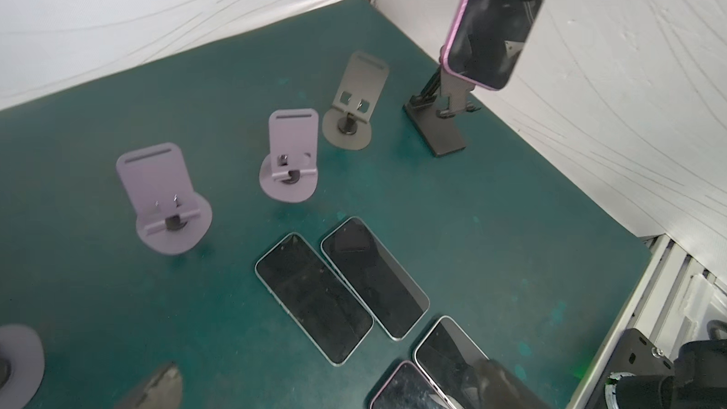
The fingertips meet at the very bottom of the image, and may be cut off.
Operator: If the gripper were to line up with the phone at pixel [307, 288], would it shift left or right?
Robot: left
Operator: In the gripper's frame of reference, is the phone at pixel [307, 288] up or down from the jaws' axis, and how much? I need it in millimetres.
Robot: down by 165 mm
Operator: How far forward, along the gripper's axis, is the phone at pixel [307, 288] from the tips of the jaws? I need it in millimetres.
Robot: about 232 mm
